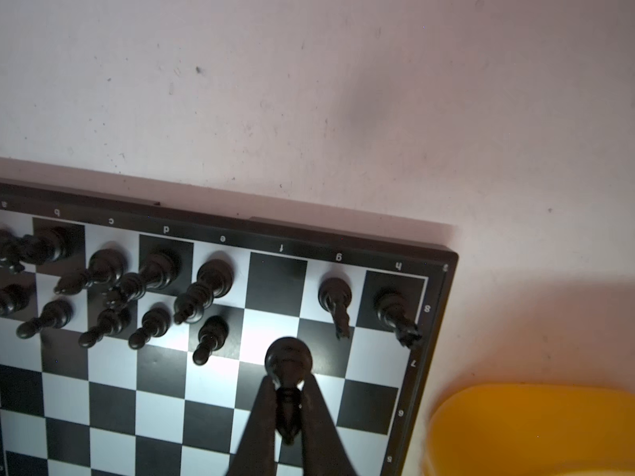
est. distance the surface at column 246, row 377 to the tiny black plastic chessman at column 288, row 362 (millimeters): 77
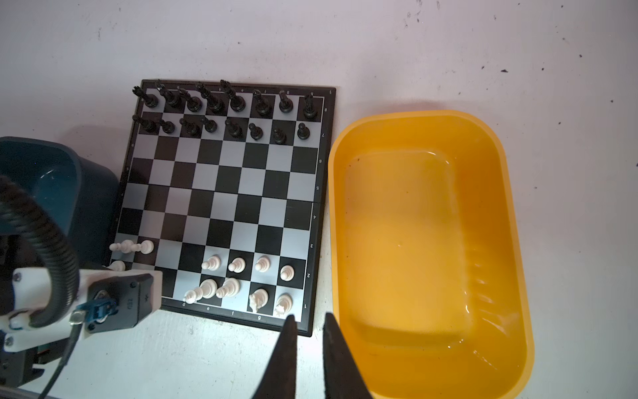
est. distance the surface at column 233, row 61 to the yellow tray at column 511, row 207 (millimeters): 375
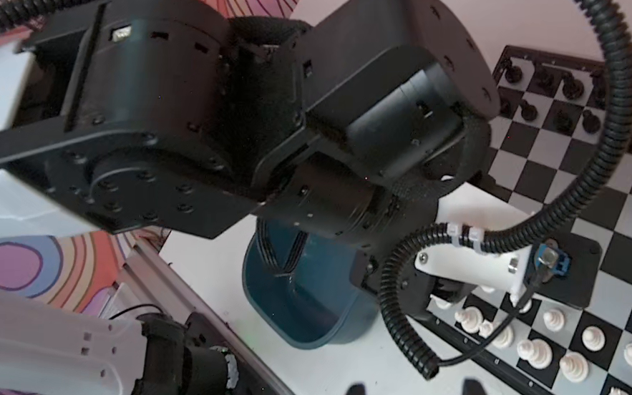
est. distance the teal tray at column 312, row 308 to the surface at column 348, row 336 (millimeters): 90
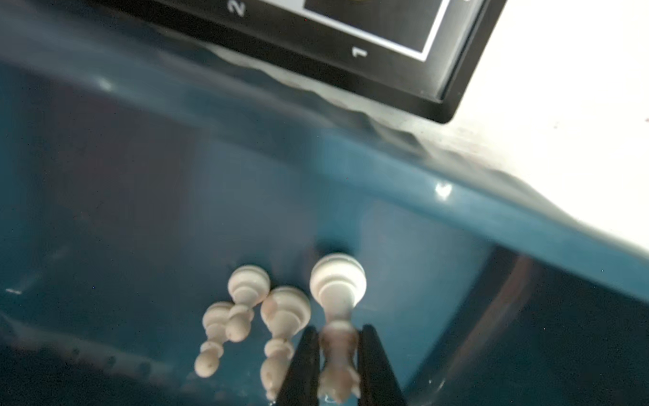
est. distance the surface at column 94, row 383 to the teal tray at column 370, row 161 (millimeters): 174
